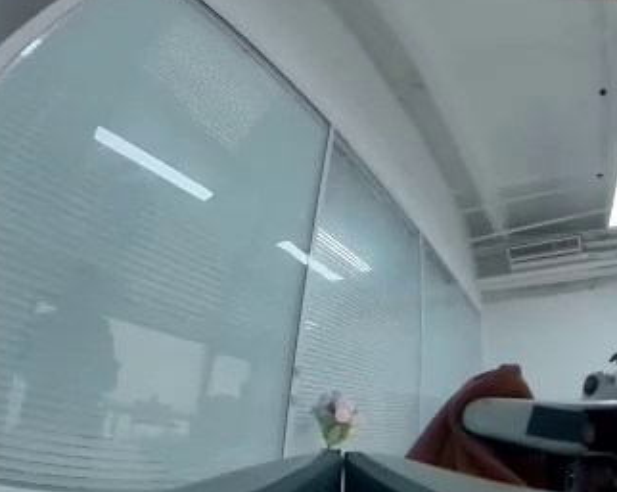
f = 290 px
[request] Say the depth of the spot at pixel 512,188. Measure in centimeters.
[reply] Roughly 293.0cm.
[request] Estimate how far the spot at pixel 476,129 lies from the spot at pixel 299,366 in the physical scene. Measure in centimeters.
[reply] Roughly 266.6cm.
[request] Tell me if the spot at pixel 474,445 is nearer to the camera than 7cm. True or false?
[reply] False.
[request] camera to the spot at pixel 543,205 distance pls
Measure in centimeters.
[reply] Roughly 295.8cm.
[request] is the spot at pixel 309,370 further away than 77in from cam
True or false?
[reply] False.
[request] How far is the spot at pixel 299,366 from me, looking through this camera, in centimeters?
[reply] Roughly 94.8cm.
